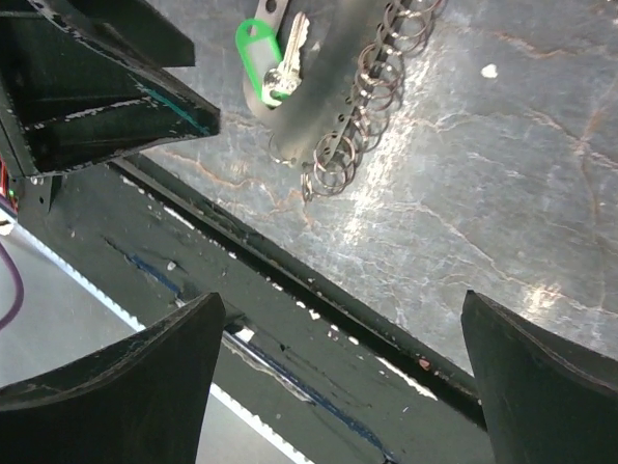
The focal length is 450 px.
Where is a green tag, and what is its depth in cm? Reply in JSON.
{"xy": [256, 46], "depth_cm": 25.5}
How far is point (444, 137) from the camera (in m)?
0.234
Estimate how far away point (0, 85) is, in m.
0.147
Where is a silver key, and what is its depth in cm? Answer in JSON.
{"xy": [280, 82], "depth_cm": 26.7}
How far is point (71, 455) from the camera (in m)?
0.067
